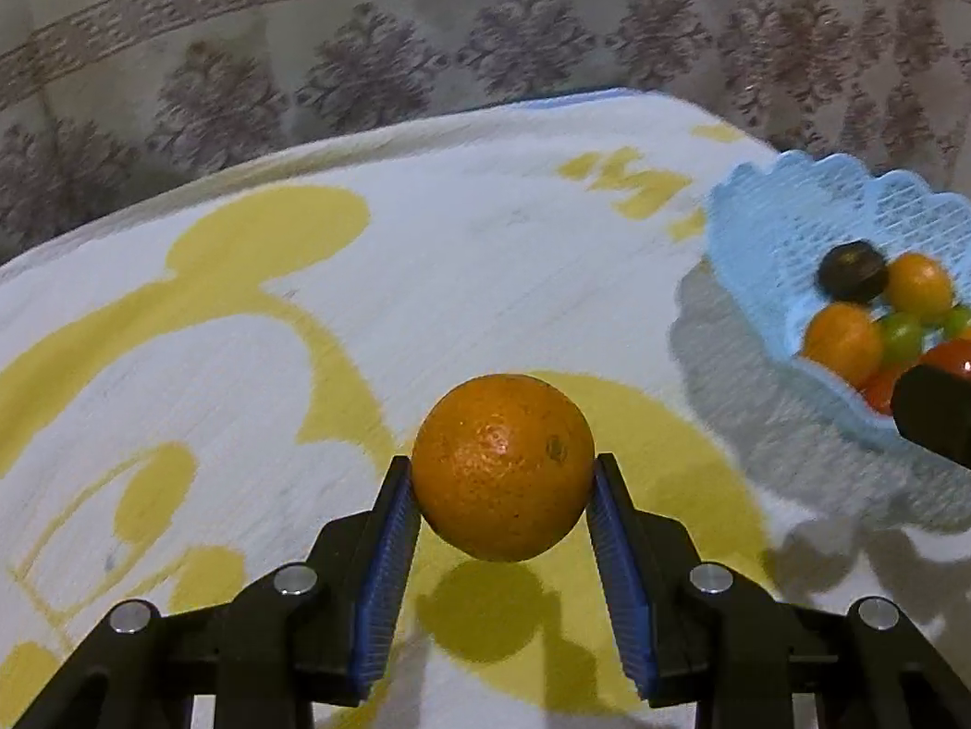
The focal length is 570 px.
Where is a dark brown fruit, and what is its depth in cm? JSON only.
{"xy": [855, 272], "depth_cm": 25.8}
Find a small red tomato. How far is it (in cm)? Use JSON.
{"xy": [958, 355], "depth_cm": 10.7}
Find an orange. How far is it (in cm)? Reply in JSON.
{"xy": [506, 451], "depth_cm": 10.3}
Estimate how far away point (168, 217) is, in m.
0.400
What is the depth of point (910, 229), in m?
0.277
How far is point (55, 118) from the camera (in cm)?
36.4
